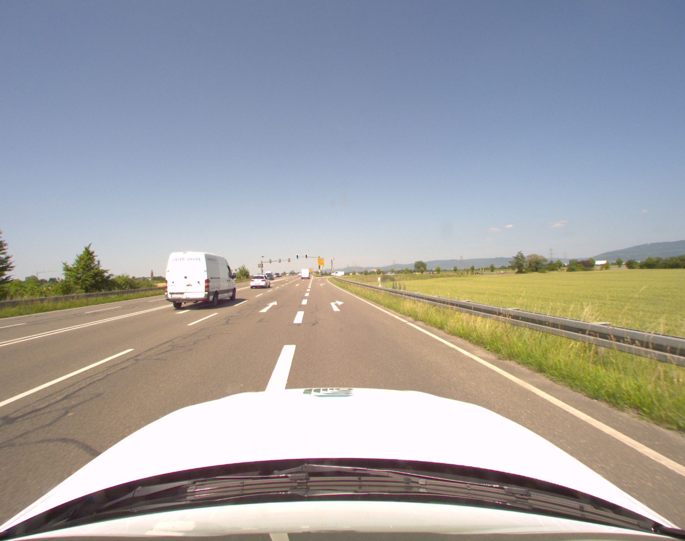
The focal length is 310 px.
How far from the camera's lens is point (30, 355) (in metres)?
5.74

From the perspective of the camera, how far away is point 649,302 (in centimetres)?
2091

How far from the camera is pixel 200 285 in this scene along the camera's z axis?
41.6 feet

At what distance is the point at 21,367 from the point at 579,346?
30.6 feet

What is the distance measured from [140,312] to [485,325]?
44.0 ft

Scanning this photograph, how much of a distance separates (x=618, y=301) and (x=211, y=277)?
85.3 ft

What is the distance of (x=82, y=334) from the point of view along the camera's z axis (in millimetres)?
7841

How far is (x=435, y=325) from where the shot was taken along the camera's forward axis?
341 inches

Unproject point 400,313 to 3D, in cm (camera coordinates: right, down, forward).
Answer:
(216, 161, 1170)

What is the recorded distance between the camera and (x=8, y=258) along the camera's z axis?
19040 mm

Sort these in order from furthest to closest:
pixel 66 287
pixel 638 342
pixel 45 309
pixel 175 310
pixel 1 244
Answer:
1. pixel 66 287
2. pixel 1 244
3. pixel 45 309
4. pixel 175 310
5. pixel 638 342

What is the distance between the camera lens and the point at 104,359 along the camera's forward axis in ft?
17.6

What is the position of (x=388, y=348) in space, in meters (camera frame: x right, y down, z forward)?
(0.91, 1.57, 6.27)

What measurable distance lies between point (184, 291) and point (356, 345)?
9.25 meters

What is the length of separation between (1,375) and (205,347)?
3.09m

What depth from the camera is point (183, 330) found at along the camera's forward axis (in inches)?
328

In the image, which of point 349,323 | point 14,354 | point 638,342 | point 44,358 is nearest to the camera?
point 638,342

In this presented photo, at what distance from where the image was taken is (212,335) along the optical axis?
7550 mm

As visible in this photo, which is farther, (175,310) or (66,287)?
(66,287)

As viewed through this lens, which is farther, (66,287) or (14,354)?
(66,287)

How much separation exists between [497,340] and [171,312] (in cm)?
1241

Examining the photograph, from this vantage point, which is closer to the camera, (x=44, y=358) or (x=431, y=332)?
(x=44, y=358)

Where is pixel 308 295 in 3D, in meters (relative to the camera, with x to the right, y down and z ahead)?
(-2.47, 1.77, 21.65)
